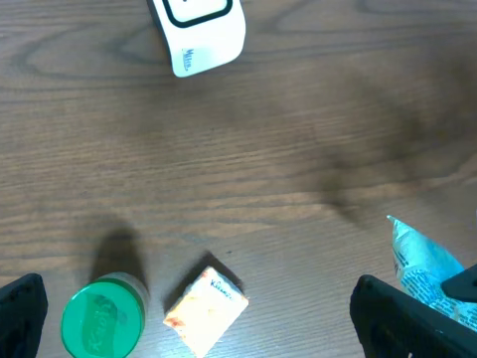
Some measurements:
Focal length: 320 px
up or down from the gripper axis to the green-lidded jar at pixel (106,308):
Down
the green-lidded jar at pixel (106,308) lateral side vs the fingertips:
Left
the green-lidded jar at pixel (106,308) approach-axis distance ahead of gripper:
0.115 meters
